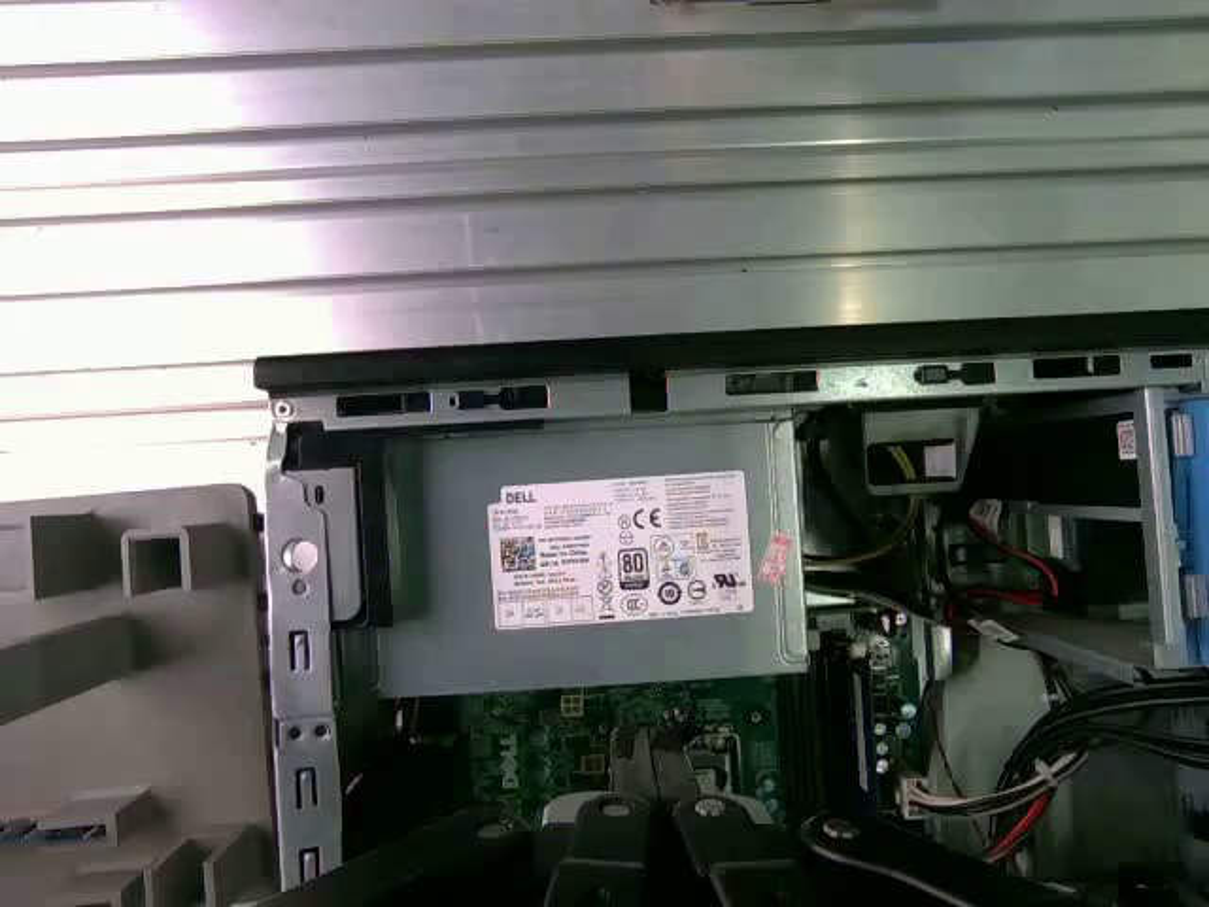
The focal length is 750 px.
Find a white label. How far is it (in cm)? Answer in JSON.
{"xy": [624, 547], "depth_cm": 22.4}
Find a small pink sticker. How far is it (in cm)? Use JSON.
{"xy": [773, 554], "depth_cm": 22.5}
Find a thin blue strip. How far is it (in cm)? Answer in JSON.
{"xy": [31, 836], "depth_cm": 34.3}
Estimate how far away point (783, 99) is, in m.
0.388
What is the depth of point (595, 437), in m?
0.225
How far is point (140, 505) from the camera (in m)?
0.370
